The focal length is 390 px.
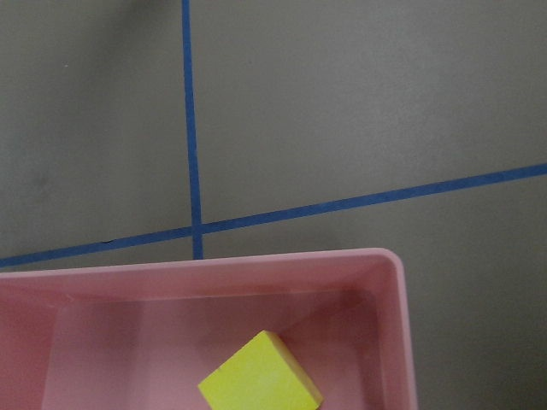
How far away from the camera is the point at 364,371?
0.316 meters

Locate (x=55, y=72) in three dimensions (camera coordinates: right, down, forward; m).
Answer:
(-0.274, -0.165, 0.494)

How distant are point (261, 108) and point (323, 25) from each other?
12.3cm

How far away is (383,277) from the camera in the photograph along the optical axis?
293 mm

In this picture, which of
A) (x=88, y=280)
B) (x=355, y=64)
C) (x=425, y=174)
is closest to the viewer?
(x=88, y=280)

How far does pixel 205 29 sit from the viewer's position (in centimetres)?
47.1

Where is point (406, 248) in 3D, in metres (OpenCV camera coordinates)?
(0.116, 0.039, 0.345)

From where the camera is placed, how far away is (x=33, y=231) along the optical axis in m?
0.420

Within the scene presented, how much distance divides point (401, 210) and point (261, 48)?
0.241 meters

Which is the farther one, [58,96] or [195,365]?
[58,96]

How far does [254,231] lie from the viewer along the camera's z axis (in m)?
0.377

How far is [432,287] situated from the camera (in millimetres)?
331

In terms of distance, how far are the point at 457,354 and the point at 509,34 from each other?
31.7 cm

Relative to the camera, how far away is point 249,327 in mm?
340

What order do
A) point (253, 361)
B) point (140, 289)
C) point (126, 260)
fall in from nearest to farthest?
point (253, 361) → point (140, 289) → point (126, 260)

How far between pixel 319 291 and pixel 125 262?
0.193m

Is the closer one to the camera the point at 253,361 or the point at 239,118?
the point at 253,361

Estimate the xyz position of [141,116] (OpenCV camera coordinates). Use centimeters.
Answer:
(-14.9, -9.8, 44.6)

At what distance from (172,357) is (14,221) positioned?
24.2 cm

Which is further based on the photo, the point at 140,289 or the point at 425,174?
the point at 425,174

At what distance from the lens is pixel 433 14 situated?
420 millimetres

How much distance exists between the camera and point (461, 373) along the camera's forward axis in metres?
0.307

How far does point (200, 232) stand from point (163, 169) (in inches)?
3.33
